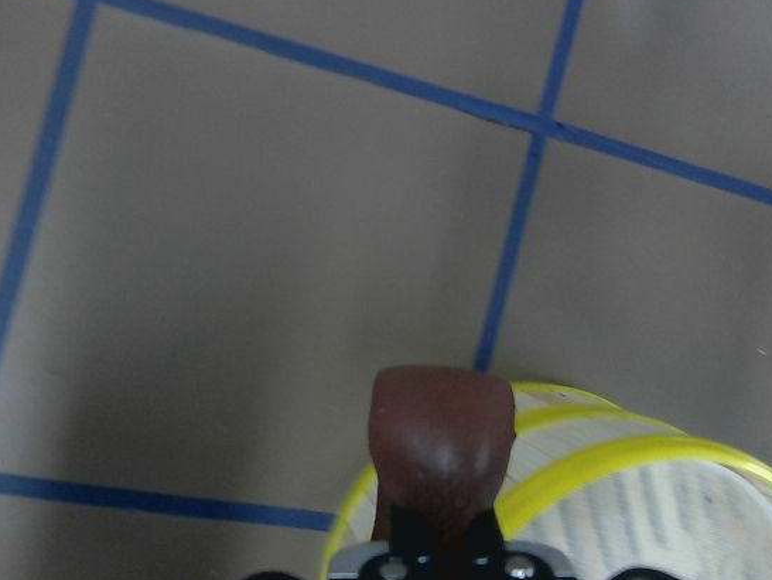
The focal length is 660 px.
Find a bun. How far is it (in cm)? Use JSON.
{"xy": [441, 435], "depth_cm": 14.7}
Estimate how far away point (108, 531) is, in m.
0.319
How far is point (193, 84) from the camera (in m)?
0.325
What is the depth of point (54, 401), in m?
0.311
